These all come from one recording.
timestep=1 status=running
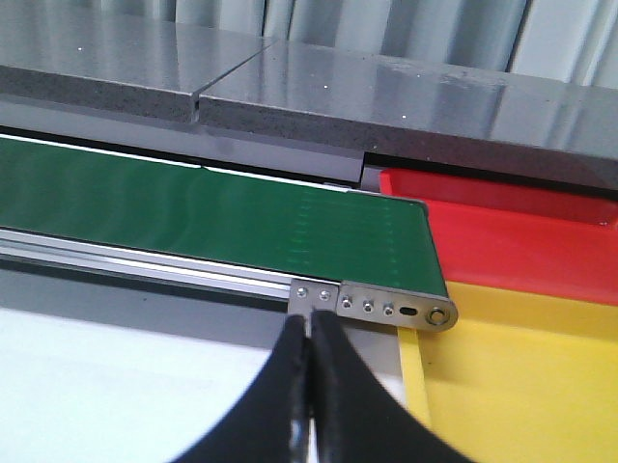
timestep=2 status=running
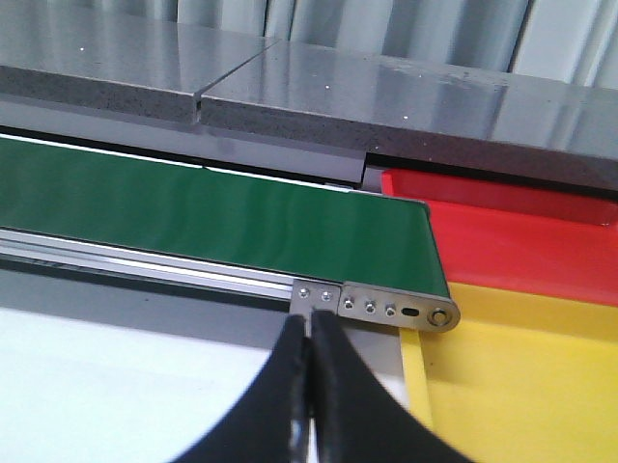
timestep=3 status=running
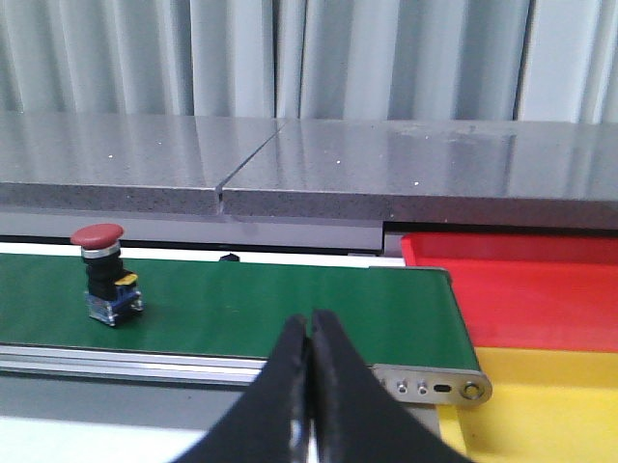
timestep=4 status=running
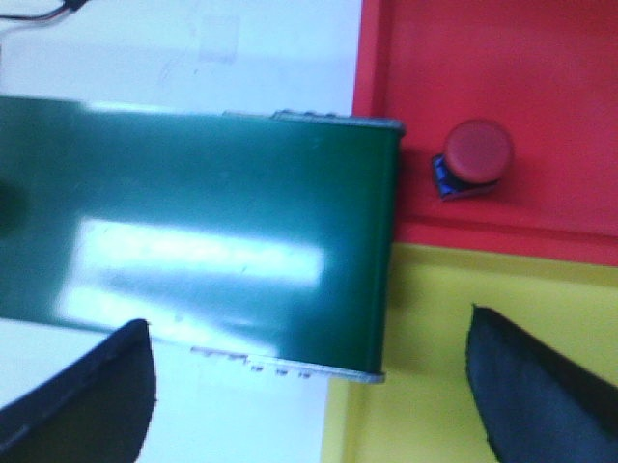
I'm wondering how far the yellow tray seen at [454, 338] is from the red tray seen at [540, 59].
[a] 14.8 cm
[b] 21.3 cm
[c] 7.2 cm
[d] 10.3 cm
[b] 21.3 cm
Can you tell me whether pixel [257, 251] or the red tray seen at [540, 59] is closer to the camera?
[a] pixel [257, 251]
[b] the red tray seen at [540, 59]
[a] pixel [257, 251]
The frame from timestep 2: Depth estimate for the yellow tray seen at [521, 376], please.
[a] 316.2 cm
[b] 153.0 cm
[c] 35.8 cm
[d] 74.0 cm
[c] 35.8 cm
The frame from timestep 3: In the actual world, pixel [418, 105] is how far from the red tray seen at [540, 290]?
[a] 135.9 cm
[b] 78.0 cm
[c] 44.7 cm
[b] 78.0 cm
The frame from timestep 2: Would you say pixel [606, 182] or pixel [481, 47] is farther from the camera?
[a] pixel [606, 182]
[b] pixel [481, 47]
[b] pixel [481, 47]
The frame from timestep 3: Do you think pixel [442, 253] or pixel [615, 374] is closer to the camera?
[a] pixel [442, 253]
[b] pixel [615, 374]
[b] pixel [615, 374]
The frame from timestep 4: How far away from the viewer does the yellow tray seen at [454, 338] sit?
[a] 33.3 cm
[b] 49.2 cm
[a] 33.3 cm
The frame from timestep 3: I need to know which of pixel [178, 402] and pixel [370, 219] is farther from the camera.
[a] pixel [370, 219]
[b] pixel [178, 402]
[a] pixel [370, 219]
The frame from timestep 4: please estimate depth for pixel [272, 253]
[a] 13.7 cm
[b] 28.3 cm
[b] 28.3 cm
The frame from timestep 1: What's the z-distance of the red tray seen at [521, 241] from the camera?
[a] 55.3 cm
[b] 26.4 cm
[a] 55.3 cm
